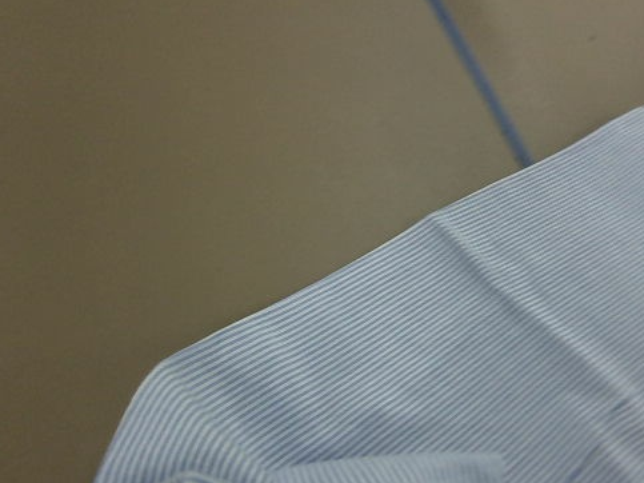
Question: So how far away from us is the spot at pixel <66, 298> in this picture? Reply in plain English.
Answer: The spot at pixel <66, 298> sits about 237 mm away.

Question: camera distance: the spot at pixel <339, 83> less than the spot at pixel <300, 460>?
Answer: no

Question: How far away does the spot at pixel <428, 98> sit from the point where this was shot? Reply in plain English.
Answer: Looks like 349 mm.

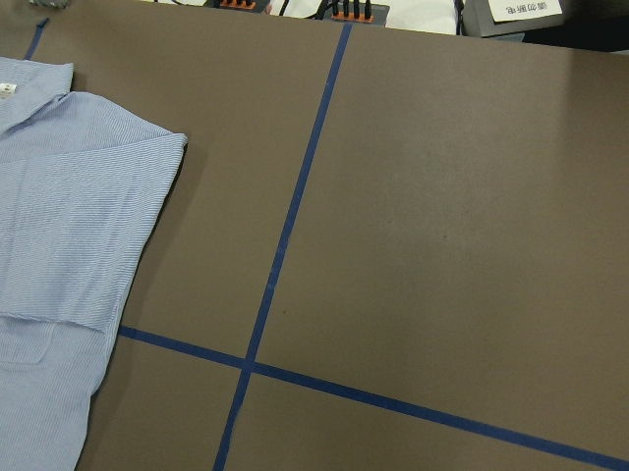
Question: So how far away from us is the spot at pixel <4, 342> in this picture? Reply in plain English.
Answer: The spot at pixel <4, 342> sits about 465 mm away.

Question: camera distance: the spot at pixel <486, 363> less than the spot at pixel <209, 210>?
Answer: yes

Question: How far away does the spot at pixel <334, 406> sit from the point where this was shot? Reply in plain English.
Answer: Looks like 413 mm.

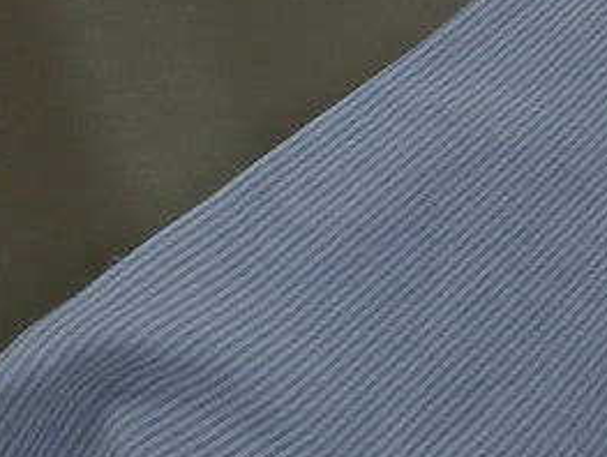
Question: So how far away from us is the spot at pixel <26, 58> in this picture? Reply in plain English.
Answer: The spot at pixel <26, 58> sits about 332 mm away.

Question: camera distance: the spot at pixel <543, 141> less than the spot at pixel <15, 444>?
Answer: no

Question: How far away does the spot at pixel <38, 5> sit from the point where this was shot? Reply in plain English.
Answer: Looks like 341 mm.

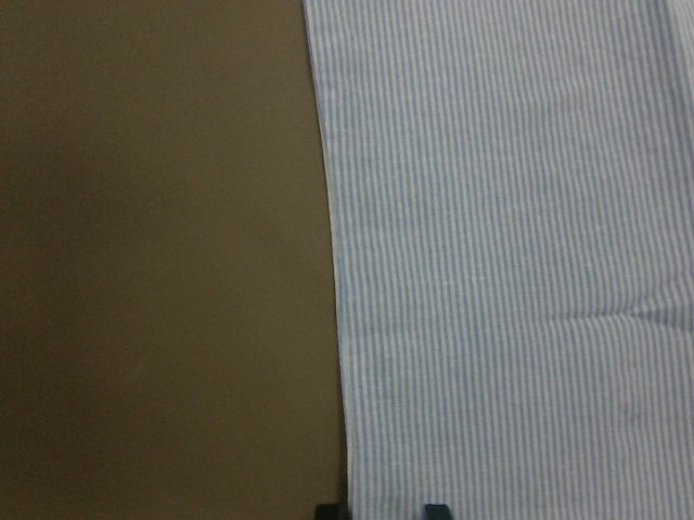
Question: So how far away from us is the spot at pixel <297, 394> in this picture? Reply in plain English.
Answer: The spot at pixel <297, 394> sits about 165 mm away.

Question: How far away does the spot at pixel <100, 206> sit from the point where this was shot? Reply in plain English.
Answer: Looks like 168 mm.

